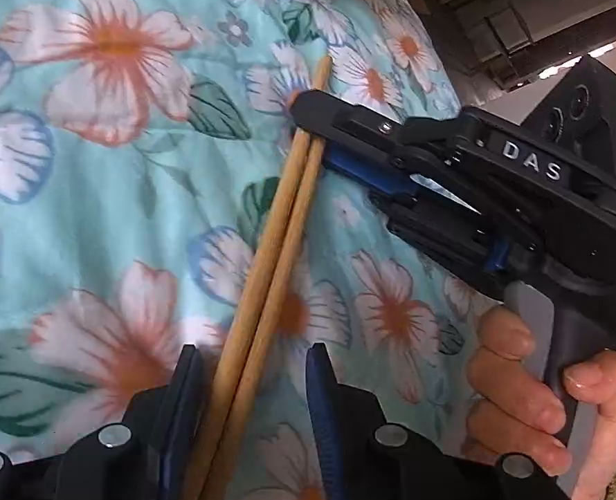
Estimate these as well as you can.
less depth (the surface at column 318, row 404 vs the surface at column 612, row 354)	The surface at column 318, row 404
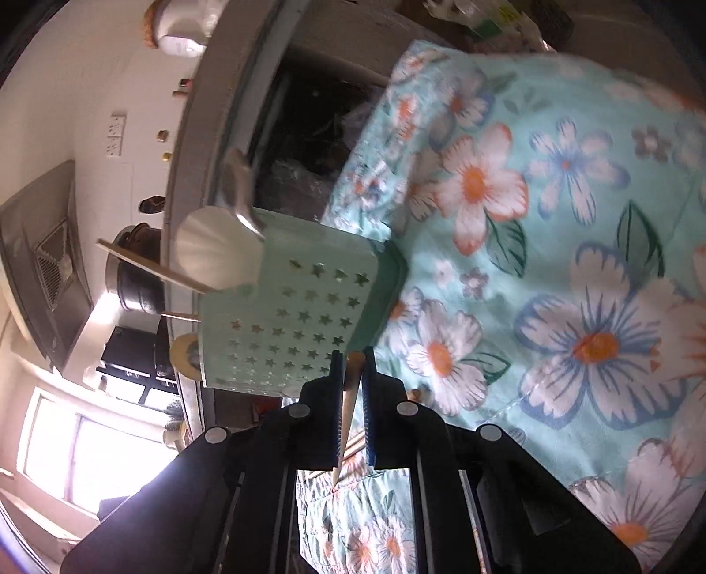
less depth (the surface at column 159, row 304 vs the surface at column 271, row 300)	The surface at column 271, row 300
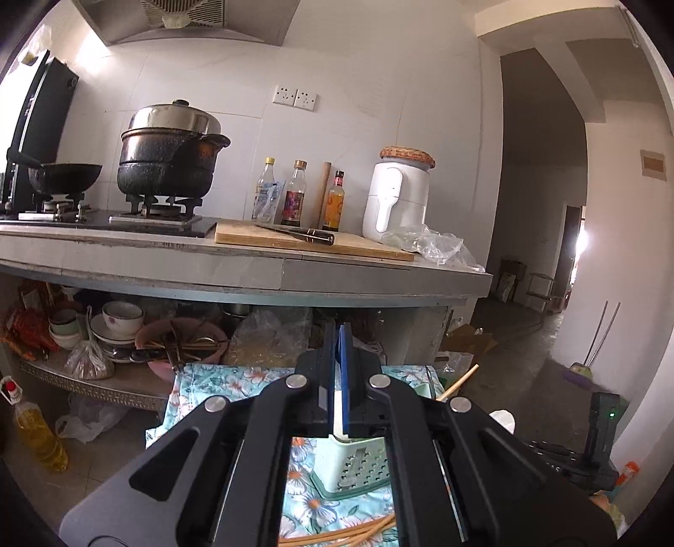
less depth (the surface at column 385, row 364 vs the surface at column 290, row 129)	The surface at column 385, row 364
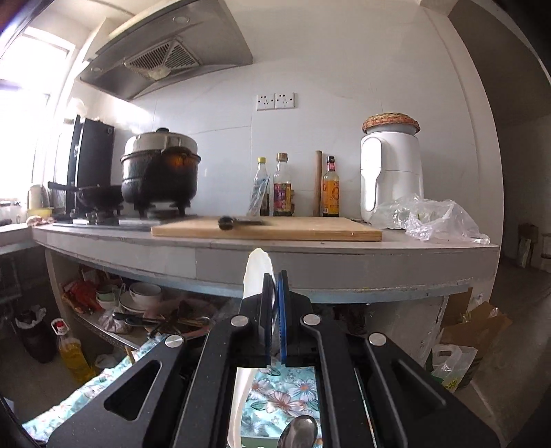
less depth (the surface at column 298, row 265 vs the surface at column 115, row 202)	The surface at column 298, row 265
